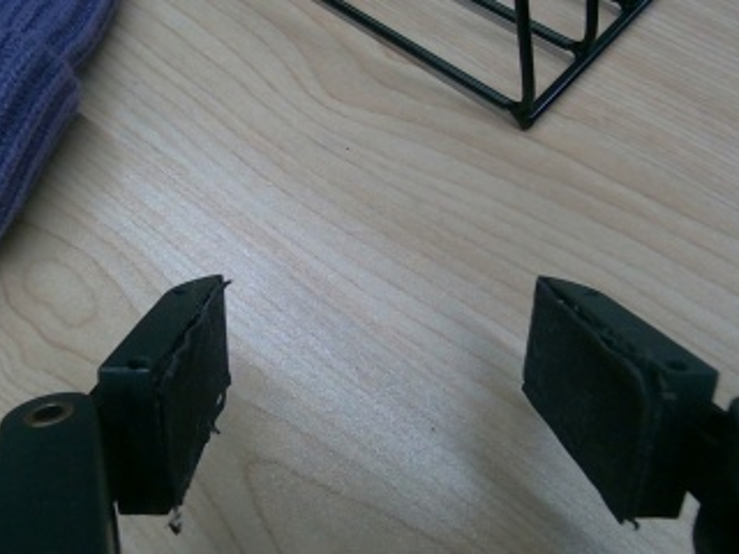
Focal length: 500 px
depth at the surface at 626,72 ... 6.3 inches
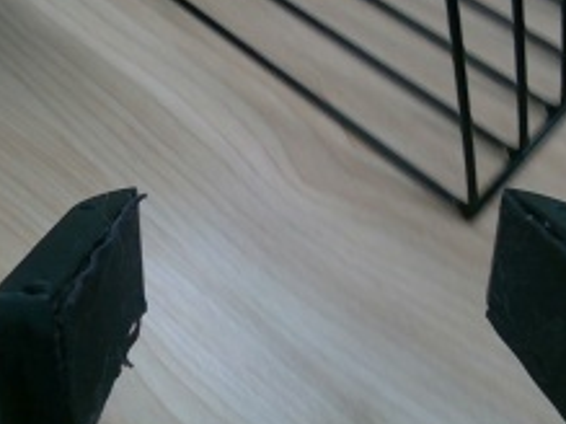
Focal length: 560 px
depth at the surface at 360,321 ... 6.9 inches
